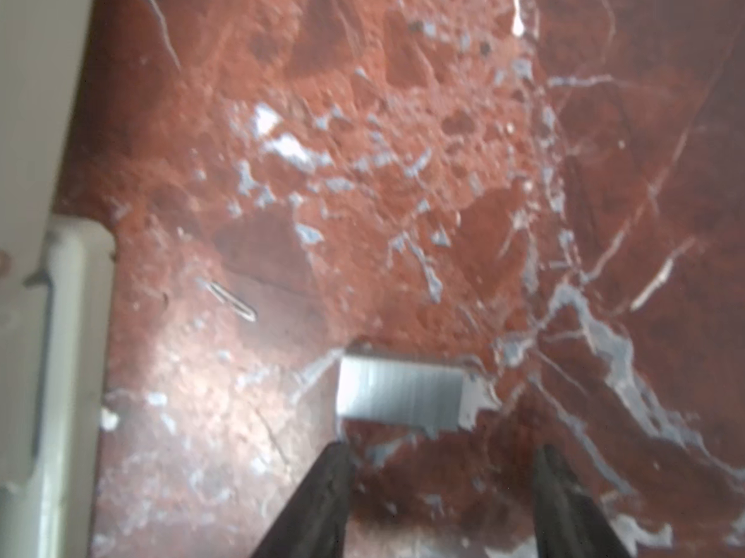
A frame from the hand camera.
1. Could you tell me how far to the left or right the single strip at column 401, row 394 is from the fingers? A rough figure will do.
7 mm left.
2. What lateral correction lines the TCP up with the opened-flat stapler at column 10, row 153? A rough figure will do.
70 mm left.
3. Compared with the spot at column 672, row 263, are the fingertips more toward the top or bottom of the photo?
Bottom.
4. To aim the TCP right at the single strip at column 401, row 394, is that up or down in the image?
Up.
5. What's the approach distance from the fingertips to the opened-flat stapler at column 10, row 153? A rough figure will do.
8 mm.
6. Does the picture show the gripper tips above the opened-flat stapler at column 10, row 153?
No.
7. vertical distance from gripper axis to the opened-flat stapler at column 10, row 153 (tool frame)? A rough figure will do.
65 mm up.
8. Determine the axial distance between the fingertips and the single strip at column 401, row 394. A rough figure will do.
8 mm.
